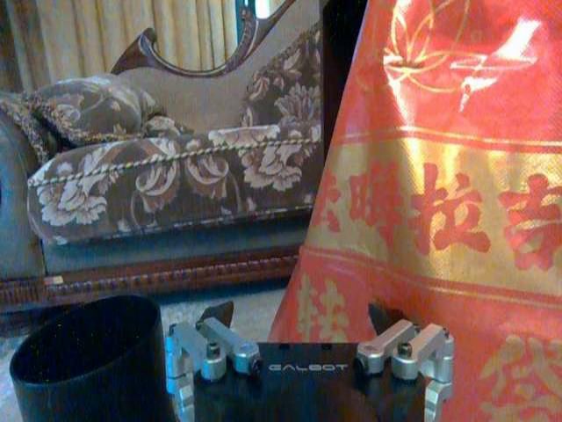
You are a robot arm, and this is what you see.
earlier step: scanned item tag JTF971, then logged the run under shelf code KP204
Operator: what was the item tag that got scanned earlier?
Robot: the item tag scanned was JTF971.
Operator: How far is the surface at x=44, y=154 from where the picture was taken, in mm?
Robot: 919
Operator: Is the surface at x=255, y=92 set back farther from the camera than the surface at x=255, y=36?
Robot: No.
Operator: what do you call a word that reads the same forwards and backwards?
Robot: a palindrome
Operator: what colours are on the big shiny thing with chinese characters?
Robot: red and gold
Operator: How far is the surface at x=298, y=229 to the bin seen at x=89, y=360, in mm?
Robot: 667
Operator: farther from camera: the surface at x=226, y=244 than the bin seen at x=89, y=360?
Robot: Yes.
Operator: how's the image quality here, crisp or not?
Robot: a bit grainy and soft
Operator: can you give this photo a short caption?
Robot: gripper near a floral sofa
